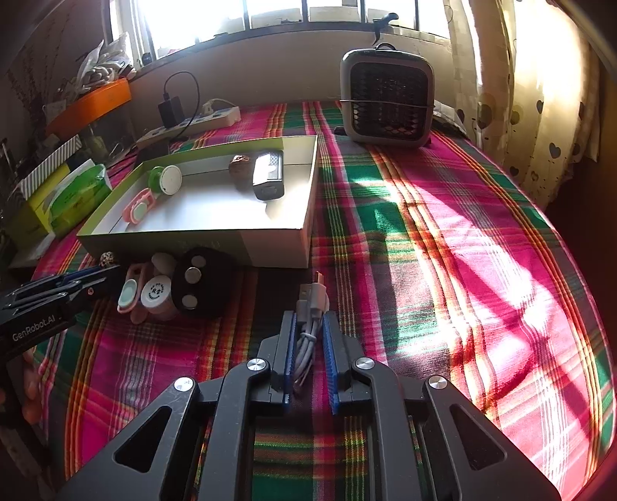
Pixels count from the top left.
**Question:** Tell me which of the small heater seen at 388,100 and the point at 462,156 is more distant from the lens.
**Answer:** the point at 462,156

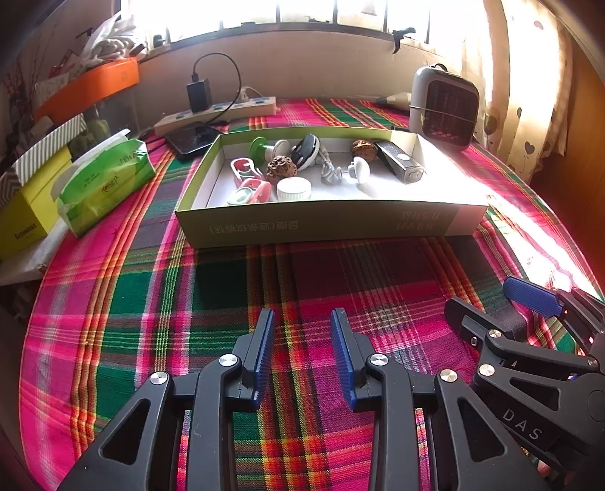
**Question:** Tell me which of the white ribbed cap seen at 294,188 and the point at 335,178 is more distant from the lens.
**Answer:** the point at 335,178

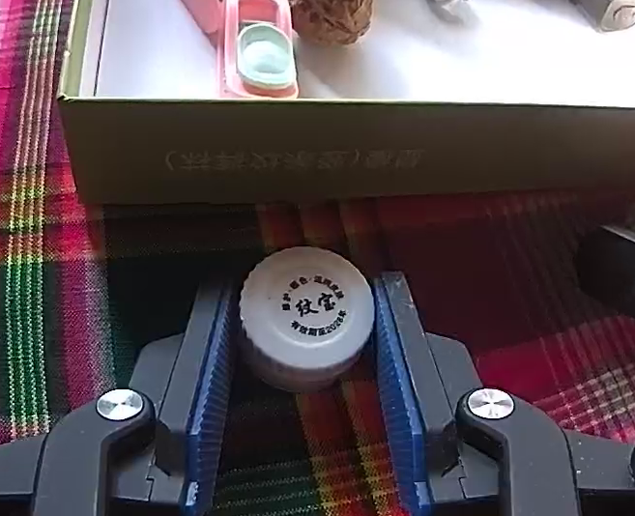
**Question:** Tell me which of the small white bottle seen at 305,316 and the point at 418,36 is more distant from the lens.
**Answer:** the point at 418,36

